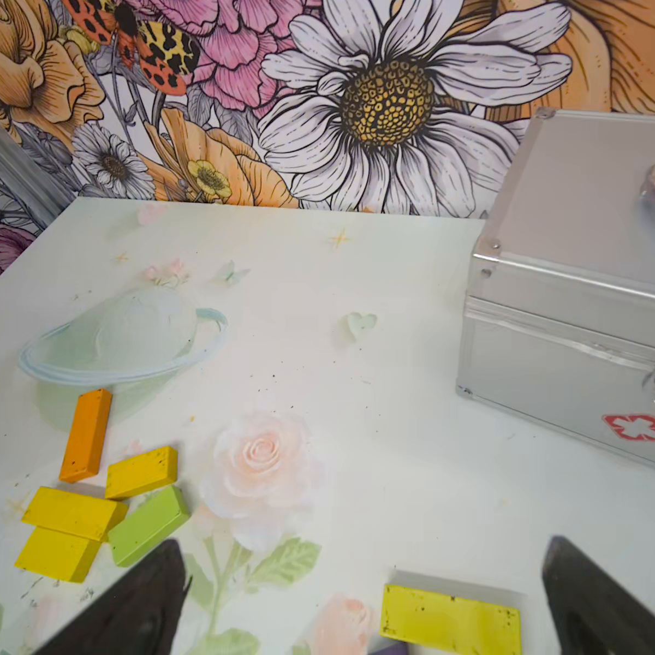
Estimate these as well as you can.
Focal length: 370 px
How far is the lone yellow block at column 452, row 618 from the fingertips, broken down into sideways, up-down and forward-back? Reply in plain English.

For the jaws to reach the lone yellow block at column 452, row 618, they need to travel 5.8 cm right, 17.0 cm down and 7.6 cm forward.

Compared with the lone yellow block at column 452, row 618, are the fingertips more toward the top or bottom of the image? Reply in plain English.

The fingertips are closer to the top edge than the lone yellow block at column 452, row 618.

